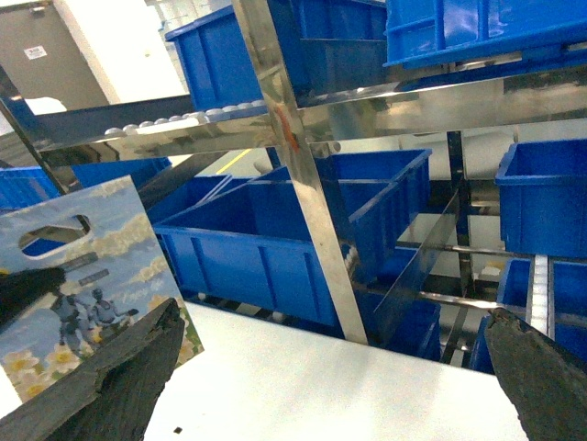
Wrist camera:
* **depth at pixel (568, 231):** 70.8cm.
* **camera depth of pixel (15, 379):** 27.9cm.
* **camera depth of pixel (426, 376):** 47.0cm.
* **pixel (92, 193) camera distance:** 29.1cm.
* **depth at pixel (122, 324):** 30.6cm.
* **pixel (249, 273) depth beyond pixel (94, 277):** 41.8cm.
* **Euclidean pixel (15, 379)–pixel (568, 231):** 86.9cm.
